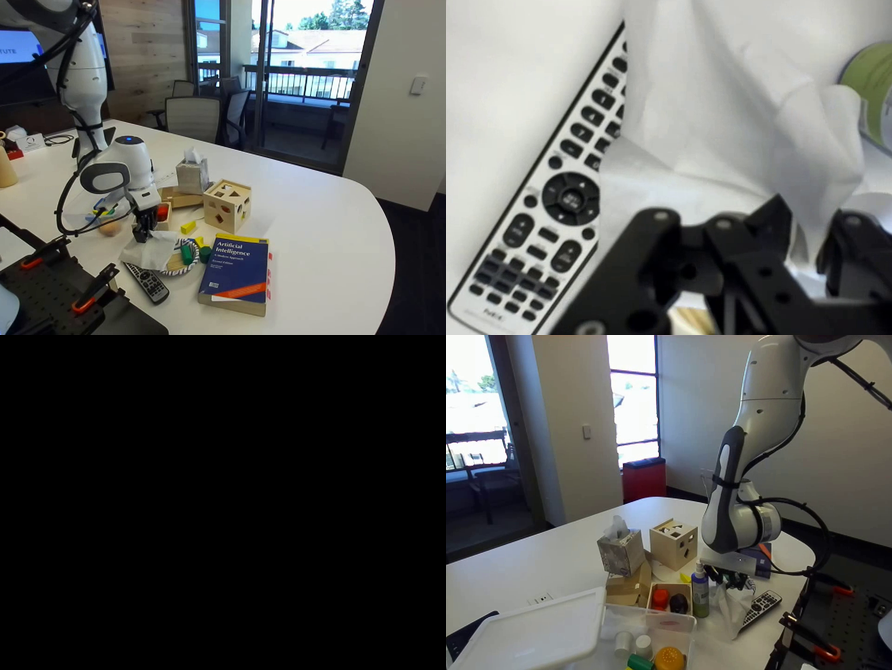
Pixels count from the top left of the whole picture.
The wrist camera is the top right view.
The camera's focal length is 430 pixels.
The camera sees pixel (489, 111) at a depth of 0.244 metres.
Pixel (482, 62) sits 0.234 metres from the camera.
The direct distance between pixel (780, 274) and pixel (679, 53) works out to 0.117 metres.
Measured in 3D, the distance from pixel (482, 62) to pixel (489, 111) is 0.026 metres.
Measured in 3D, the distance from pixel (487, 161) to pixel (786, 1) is 0.183 metres.
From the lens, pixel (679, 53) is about 0.183 metres away.
